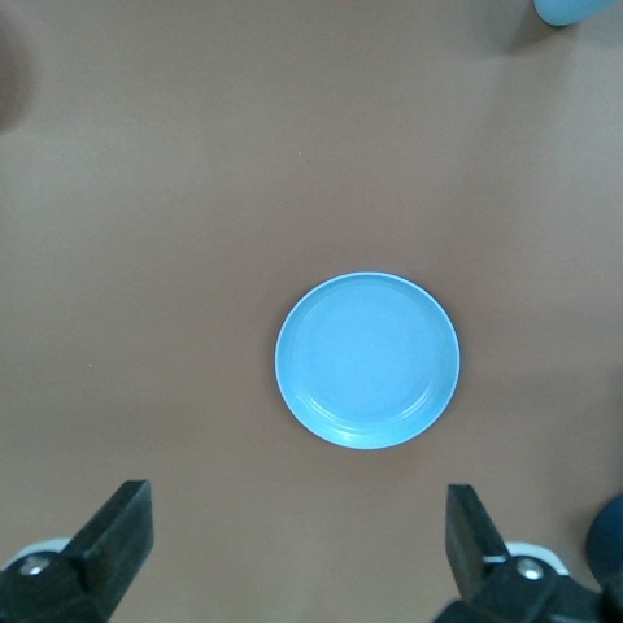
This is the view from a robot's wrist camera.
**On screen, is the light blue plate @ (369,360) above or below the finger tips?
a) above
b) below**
a

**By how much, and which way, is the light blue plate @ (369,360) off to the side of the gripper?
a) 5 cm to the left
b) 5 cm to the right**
b

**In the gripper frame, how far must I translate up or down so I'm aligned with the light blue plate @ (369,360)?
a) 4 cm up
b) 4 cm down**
b

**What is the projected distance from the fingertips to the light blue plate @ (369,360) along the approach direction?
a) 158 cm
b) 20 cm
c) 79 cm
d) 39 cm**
d

